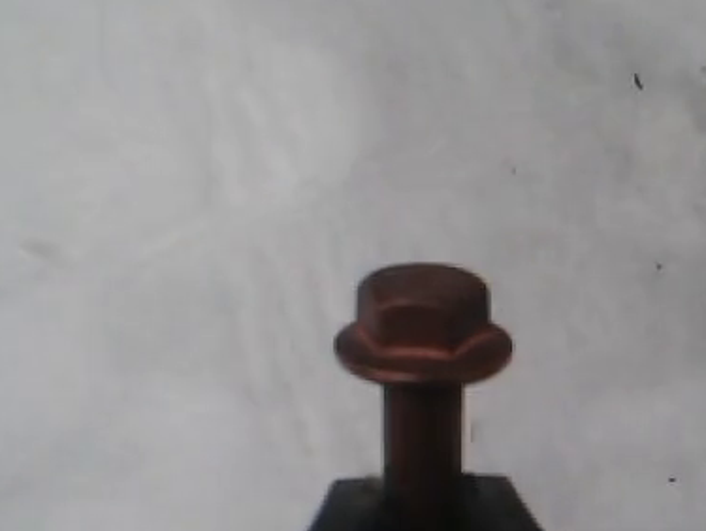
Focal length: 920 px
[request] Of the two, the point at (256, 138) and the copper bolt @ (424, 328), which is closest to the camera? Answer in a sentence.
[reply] The nearer one is the copper bolt @ (424, 328).
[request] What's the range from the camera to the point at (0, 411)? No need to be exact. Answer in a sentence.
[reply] That's 23 cm.
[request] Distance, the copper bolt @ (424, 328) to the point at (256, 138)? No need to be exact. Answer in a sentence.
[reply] My estimate is 14 cm.
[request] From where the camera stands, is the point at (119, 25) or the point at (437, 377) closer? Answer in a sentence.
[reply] That's the point at (437, 377).
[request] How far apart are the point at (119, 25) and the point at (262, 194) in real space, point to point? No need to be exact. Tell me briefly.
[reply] Roughly 6 cm.
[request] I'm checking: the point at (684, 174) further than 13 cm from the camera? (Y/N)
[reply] Y
